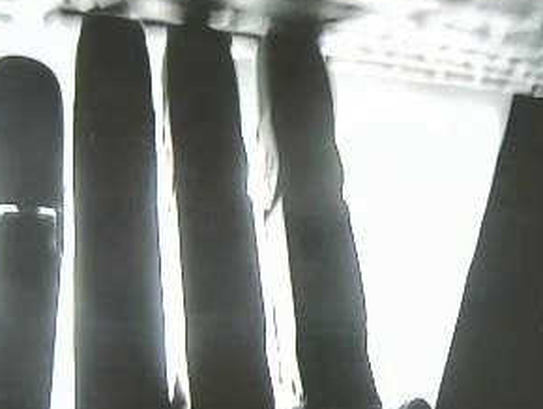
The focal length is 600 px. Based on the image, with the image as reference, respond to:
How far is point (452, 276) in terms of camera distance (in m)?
0.539

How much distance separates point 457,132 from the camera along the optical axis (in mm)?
520

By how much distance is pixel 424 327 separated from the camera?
1.760 ft

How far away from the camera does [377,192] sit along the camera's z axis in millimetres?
499

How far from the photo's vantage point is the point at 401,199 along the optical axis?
1.667 ft

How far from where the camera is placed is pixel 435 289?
0.535m
